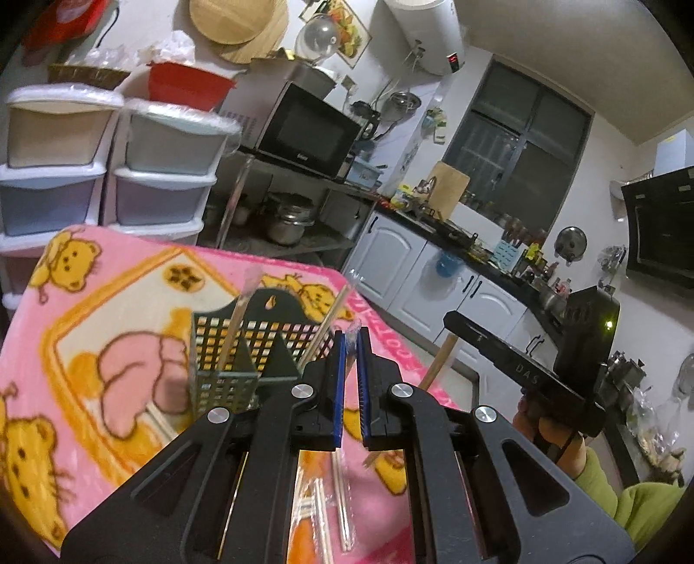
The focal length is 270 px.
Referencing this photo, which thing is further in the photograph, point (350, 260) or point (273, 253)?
point (350, 260)

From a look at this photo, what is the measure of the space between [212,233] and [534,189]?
2403 millimetres

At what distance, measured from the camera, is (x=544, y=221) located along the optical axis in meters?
1.797

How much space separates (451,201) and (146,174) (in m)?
2.060

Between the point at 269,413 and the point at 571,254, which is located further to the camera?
the point at 571,254

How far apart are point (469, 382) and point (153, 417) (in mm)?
1924

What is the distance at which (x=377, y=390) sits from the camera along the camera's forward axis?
0.082 metres

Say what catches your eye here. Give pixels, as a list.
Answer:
- wooden stick [438, 364]
- pink bear blanket [108, 304]
- clear wrapper [354, 329]
- black mesh utensil holder [242, 347]

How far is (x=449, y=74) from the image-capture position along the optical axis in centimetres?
155.3

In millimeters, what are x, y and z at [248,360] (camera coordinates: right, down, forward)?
(-101, 87, 255)

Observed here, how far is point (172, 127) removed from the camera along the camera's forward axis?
459 millimetres

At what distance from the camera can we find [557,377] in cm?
14.1

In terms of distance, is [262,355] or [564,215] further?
[564,215]

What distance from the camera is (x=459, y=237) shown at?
157.3cm

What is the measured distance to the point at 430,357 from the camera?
1.758 meters

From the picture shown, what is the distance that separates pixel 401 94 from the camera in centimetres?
167.1

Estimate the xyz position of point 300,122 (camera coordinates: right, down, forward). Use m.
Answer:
(-0.154, -0.517, 0.784)

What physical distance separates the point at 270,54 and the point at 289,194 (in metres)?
0.698
